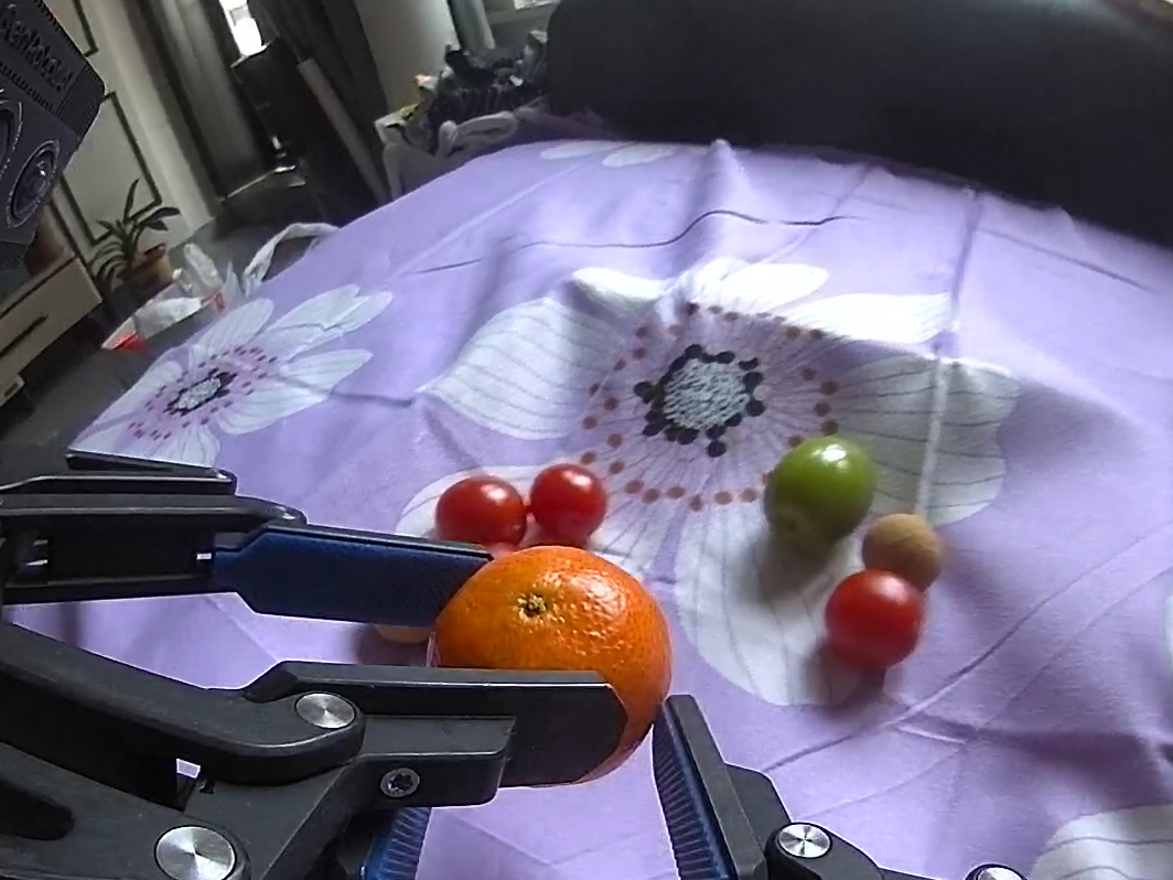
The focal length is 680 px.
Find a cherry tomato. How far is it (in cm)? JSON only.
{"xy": [566, 501], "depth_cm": 22.2}
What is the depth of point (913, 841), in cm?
13.3
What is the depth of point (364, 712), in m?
0.077
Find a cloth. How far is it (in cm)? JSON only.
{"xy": [1044, 381], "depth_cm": 19.4}
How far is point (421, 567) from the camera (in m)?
0.131
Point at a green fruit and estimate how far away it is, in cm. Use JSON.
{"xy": [824, 485], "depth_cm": 19.2}
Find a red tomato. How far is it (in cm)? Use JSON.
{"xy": [872, 610], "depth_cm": 16.6}
